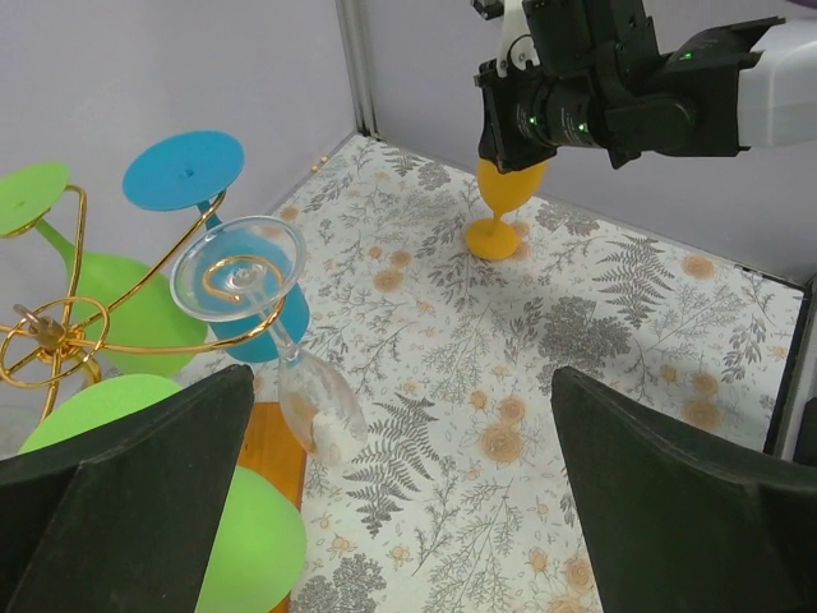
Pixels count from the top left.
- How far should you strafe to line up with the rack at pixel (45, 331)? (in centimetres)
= 18.3 left
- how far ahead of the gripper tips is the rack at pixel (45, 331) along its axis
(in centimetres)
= 7.2
